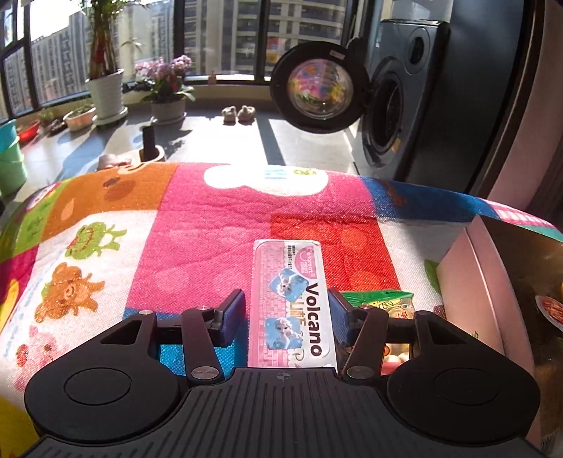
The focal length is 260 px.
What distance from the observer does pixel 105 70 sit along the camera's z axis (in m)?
1.418

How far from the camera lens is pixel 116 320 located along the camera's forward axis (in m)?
0.142

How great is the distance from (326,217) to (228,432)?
20.4 cm

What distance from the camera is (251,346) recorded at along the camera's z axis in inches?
5.04

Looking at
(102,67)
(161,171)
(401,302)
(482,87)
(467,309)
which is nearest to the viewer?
(467,309)

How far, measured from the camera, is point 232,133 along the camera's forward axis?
160.4cm

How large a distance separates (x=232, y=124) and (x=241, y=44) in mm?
776

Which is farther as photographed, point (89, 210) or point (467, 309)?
point (89, 210)

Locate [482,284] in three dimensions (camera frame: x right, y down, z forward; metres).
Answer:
(0.122, 0.032, 0.126)

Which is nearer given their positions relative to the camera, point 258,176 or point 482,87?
point 258,176

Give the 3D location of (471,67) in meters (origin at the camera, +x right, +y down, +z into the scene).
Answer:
(0.471, -0.413, 0.433)

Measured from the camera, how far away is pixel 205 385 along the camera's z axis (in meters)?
0.055

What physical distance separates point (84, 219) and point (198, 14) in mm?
2229

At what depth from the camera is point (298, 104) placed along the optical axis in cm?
124.8

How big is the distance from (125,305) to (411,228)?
25.0 cm

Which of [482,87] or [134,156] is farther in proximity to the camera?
[134,156]

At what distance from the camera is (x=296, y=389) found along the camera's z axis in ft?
0.180

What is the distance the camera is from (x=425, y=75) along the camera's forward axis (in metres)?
0.631

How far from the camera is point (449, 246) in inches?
8.67

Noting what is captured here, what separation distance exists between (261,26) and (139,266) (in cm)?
210.6

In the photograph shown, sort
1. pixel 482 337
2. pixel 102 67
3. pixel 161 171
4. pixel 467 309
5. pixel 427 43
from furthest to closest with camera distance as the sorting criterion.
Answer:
pixel 102 67 > pixel 427 43 > pixel 161 171 > pixel 467 309 > pixel 482 337

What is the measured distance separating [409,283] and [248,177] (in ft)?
0.587

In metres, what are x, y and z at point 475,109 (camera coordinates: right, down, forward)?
(0.460, -0.294, 0.456)
